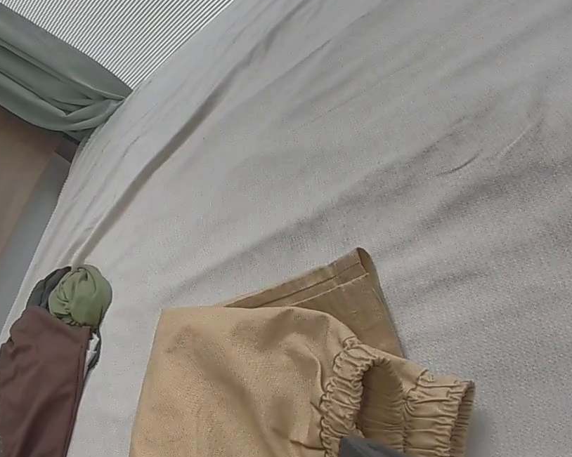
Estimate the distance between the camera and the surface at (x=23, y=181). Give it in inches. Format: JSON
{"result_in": 40.8}
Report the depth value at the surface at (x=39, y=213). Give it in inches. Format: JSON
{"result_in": 41.8}
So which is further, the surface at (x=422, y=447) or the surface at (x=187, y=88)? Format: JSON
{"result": "surface at (x=187, y=88)"}
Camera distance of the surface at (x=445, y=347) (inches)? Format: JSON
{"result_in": 8.3}
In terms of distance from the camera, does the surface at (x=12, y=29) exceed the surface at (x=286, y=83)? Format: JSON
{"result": true}
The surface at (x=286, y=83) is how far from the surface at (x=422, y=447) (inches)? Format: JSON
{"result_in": 17.7}
